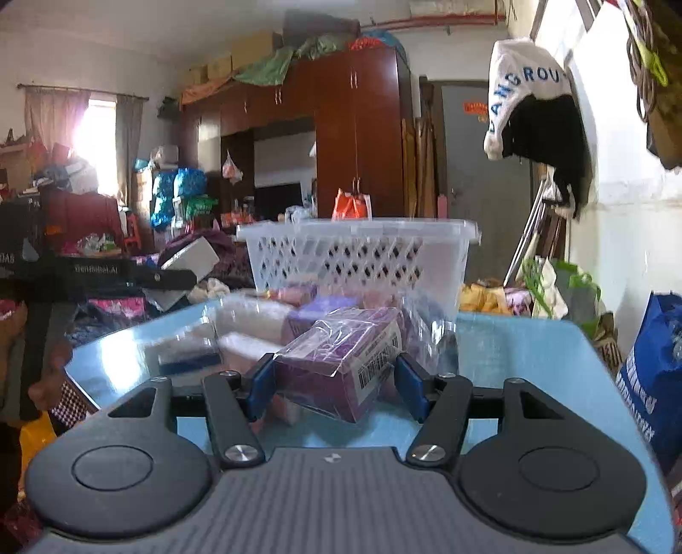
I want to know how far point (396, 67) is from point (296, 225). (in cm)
259.0
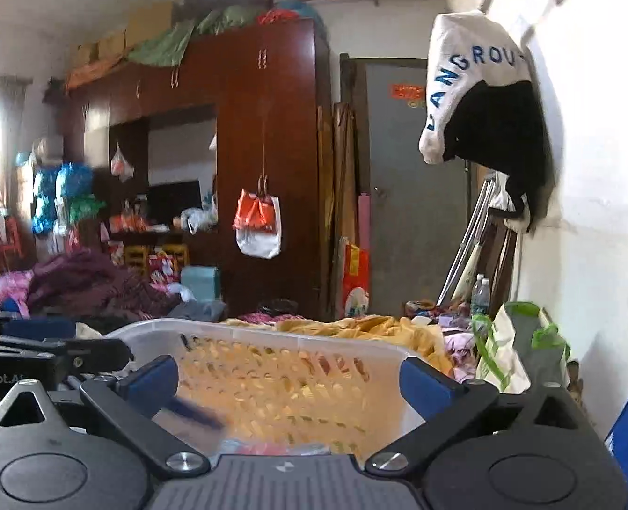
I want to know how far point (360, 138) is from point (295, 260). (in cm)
108.7
